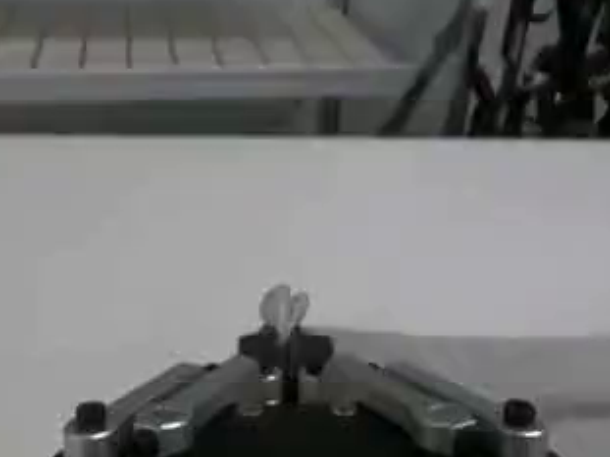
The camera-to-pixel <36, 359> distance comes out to 265 millimetres.
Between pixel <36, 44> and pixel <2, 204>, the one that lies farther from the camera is pixel <36, 44>.
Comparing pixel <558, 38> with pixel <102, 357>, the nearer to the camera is pixel <102, 357>.
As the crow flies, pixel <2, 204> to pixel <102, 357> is 145 millimetres.
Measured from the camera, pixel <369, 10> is 1033 millimetres away.
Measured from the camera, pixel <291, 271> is 339 millimetres away.
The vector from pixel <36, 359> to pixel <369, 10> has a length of 894 millimetres.
